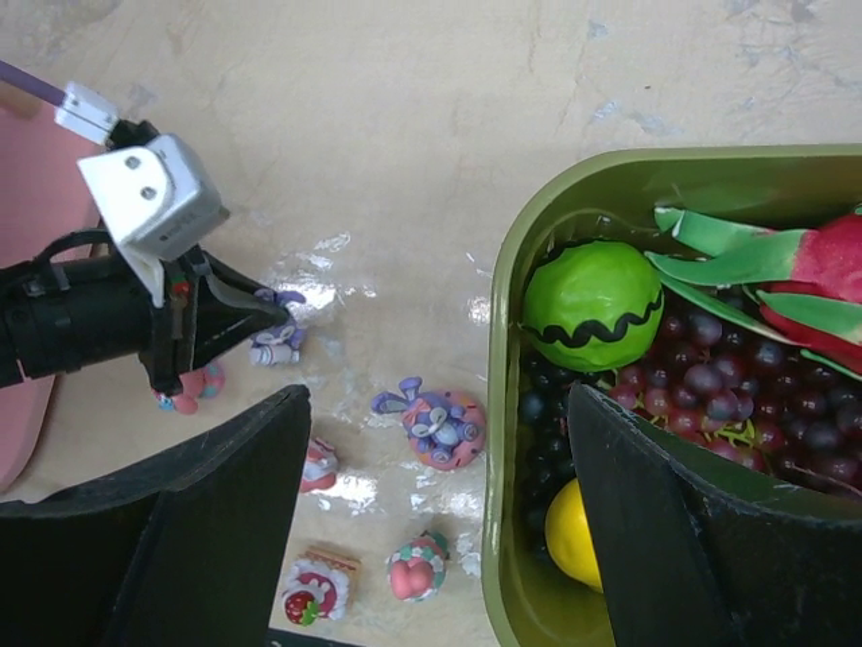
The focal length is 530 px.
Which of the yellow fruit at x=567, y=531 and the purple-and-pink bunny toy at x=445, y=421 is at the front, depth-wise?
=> the yellow fruit
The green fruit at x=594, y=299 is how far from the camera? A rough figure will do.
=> approximately 29 centimeters
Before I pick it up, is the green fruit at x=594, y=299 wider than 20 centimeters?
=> no
